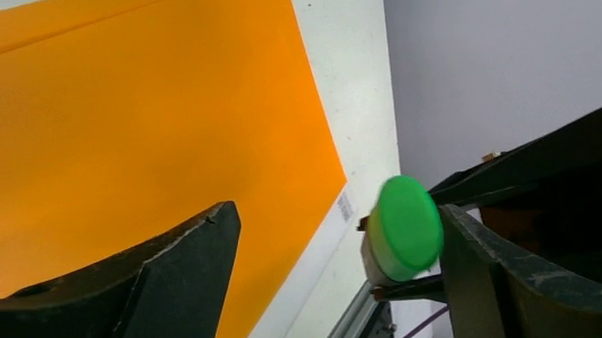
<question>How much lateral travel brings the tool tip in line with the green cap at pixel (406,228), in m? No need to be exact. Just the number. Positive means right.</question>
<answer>0.02</answer>
